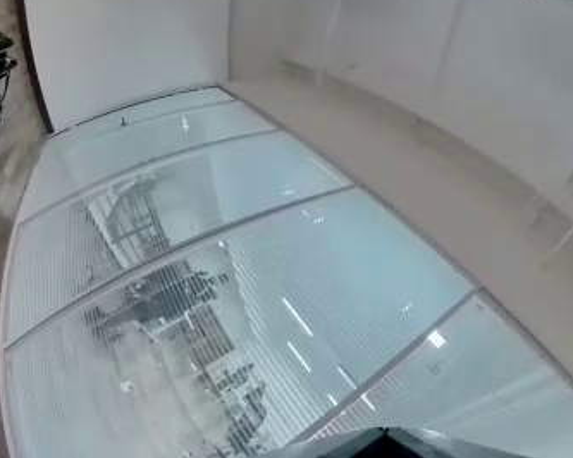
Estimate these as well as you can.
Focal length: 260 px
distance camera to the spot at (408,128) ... 2.4 m
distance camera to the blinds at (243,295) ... 1.1 m
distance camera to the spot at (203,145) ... 2.3 m
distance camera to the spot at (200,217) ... 1.6 m
